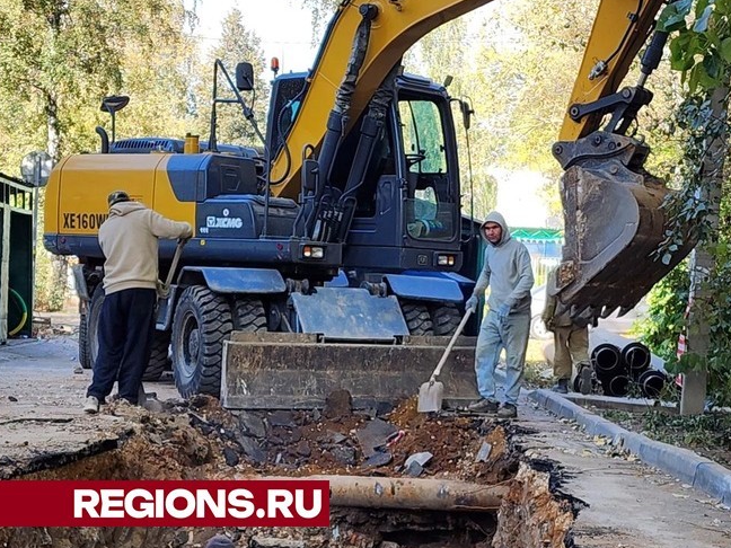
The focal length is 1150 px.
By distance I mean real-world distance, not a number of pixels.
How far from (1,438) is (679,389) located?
6942 mm

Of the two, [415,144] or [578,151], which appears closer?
[578,151]

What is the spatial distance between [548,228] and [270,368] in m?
26.8

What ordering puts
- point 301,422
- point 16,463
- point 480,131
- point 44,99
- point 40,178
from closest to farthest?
point 16,463 < point 301,422 < point 40,178 < point 44,99 < point 480,131

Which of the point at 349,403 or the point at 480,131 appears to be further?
the point at 480,131

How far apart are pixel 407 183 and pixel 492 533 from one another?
413 centimetres

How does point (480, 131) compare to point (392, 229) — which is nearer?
point (392, 229)

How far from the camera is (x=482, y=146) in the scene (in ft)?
106

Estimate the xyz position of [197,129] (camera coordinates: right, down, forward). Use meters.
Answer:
(-4.27, -3.69, 29.19)

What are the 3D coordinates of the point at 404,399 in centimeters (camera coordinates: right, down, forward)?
(36, 117, 1064)

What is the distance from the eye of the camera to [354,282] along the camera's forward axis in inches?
470

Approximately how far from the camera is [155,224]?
32.0ft

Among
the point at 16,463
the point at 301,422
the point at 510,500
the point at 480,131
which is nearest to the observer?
the point at 16,463

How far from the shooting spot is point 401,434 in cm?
1009

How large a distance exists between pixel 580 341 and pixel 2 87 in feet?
54.5

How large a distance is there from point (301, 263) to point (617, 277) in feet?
11.6

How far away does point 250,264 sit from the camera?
11.5 m

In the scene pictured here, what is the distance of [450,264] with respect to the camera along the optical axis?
12.3 meters

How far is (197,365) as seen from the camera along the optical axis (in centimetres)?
1093

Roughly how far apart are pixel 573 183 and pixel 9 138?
21597mm

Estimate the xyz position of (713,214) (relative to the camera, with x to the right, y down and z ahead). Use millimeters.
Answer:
(2602, -441, 8681)

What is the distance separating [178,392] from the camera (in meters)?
11.6

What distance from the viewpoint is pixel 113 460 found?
8.18 metres
